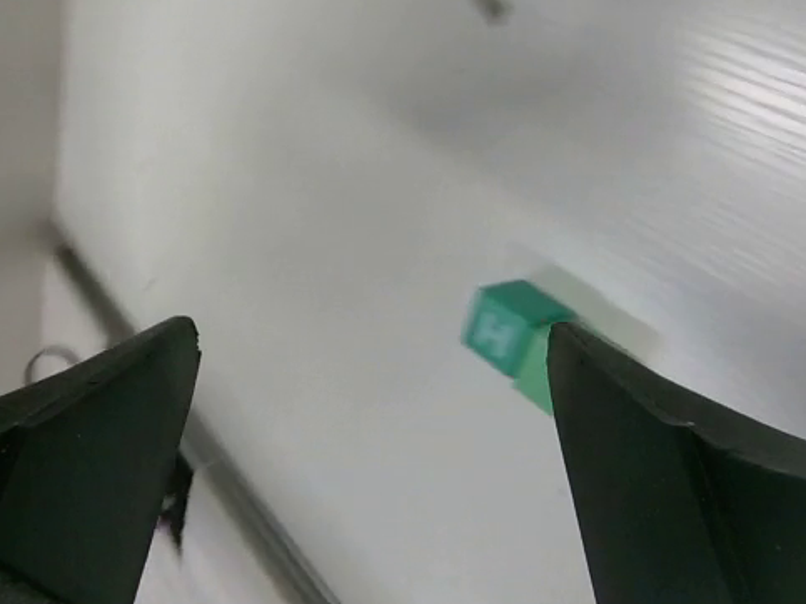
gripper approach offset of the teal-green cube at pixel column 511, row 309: 7.5 cm
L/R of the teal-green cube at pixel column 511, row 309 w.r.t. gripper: right
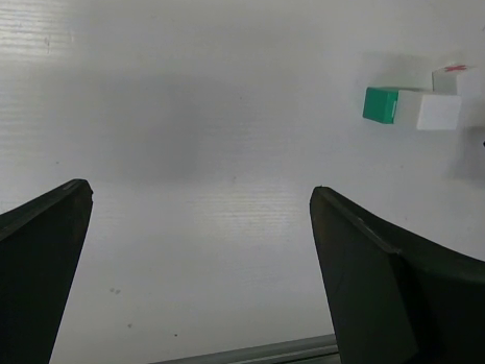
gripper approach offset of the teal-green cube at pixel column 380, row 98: 18.8 cm
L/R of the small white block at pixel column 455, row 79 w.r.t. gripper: right
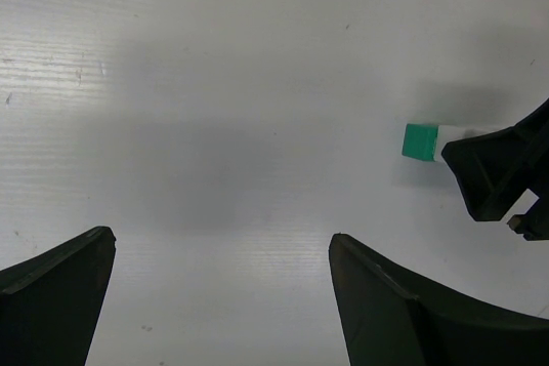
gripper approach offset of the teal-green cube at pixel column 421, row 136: 18.0 cm
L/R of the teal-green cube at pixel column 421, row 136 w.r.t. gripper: right
